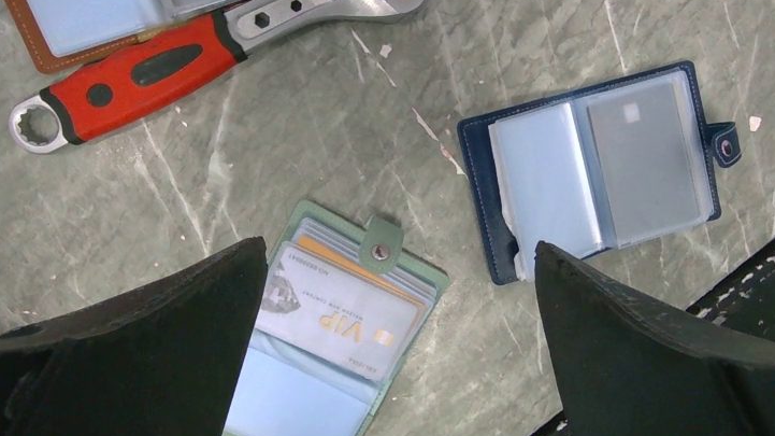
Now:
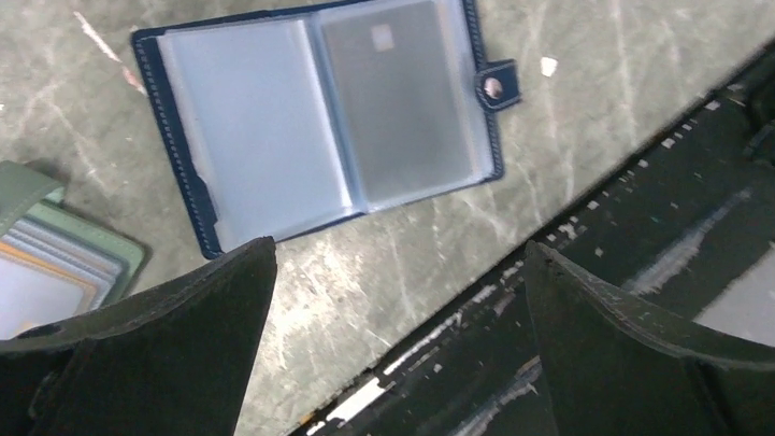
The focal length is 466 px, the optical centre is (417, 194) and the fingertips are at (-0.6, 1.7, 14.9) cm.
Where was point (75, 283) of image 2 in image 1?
[411, 301]
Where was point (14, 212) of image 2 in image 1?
[396, 251]
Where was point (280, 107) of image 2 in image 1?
[556, 169]
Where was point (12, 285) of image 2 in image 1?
[373, 303]
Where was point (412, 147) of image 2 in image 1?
[652, 195]
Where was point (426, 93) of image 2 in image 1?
[664, 153]
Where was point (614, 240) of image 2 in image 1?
out of view
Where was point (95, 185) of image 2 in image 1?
[417, 230]
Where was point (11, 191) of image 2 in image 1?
[391, 236]
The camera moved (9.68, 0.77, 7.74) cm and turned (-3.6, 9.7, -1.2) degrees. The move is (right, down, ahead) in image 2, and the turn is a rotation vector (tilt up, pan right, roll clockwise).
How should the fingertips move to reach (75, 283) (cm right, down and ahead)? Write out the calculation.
Same point in image 1: (411, 301)
Lens distortion: small
Without the rotation = (411, 301) rotated by (3.6, -9.7, 1.2) degrees = (330, 271)
Disparity in x = 330 − 75 = 255 px
Pixels from centre = 330 − 417 = -87 px
Depth = (focal length × move right − pixels from centre × move ahead) / disparity = (466 × 9.68 − (-87) × 7.74) / 255 = (4510.88 − (-673.38)) / 255 = 5184.26 / 255 = 20.3 cm
Right of the camera ≈ -15.1 cm
Down from the camera ≈ 3.9 cm
From the fingertips = (right, down, depth) − fingertips = (-15.1, 3.9, 20.3) − (-0.6, 1.7, 14.9) = (-14.5, 2.2, 5.4) cm
Would closing now pinch that exact spot? no
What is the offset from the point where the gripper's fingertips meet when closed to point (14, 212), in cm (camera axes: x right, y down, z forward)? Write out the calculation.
Same point in image 1: (396, 251)
Lens distortion: small
Without the rotation = (396, 251) rotated by (3.6, -9.7, 1.2) degrees = (315, 221)
Disparity in x = 315 − 14 = 301 px
Pixels from centre = 315 − 417 = -102 px
Depth = (focal length × move right − pixels from centre × move ahead) / disparity = (466 × 9.68 − (-102) × 7.74) / 301 = (4510.88 − (-789.48)) / 301 = 5300.36 / 301 = 17.6 cm
Right of the camera ≈ -15.5 cm
Down from the camera ≈ 0.7 cm
From the fingertips = (right, down, depth) − fingertips = (-15.5, 0.7, 17.6) − (-0.6, 1.7, 14.9) = (-14.9, -1.0, 2.7) cm
Would closing now pinch that exact spot? no
